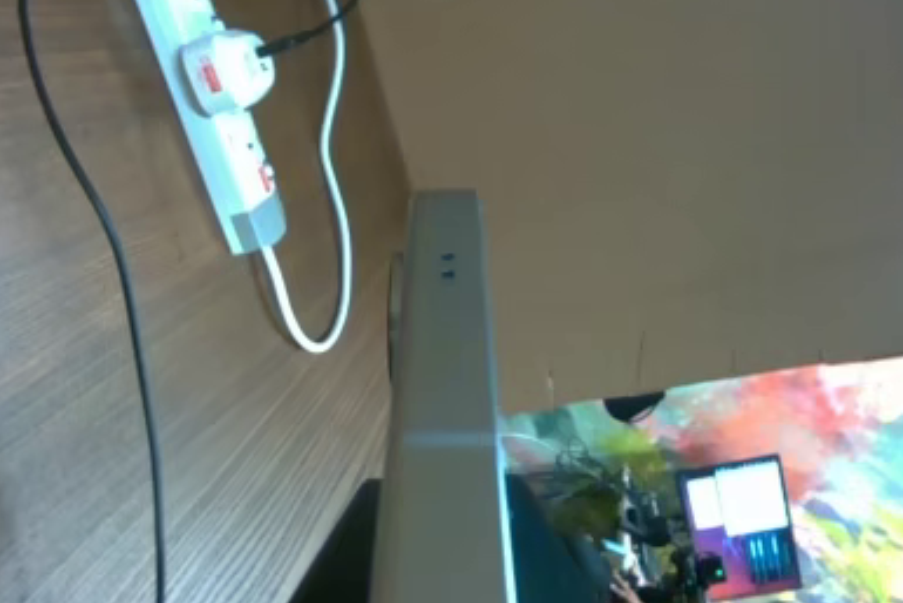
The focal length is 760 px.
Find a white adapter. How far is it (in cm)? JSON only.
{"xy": [219, 73], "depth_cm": 48.1}
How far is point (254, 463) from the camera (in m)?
0.518
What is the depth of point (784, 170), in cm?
83.8
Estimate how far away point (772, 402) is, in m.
2.488
